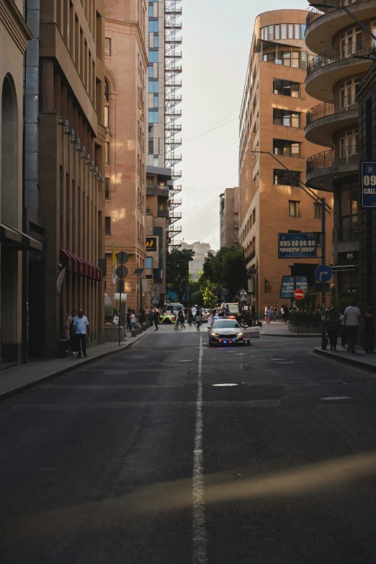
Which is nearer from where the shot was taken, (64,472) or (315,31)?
(64,472)

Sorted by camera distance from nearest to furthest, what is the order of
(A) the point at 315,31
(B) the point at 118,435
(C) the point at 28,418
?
(B) the point at 118,435, (C) the point at 28,418, (A) the point at 315,31

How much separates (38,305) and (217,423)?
17.5 metres

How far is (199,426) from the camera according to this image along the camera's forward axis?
1092 centimetres

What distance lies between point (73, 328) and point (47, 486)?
20.9 metres

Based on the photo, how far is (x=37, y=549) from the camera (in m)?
5.22

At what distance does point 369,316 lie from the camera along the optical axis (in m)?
26.6

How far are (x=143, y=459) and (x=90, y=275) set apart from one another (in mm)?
28765

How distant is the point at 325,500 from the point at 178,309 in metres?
64.3

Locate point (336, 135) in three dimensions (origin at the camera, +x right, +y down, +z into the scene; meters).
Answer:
(9.08, -8.97, 46.84)

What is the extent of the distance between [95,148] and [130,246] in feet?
90.5

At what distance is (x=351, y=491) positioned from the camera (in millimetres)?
6809

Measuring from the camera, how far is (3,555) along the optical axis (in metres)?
5.12

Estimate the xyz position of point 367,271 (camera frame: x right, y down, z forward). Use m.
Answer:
(7.12, -0.43, 30.41)

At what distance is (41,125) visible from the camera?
90.8 ft

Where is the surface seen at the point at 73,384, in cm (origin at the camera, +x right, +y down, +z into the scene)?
(-273, 243, 1823)

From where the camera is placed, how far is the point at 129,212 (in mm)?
71688

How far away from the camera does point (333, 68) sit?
43844mm

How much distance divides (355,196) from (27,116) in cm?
2313

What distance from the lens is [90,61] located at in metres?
40.2

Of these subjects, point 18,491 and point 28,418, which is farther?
point 28,418

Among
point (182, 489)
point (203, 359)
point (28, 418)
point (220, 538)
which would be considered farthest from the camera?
point (203, 359)

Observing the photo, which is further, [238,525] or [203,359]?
[203,359]
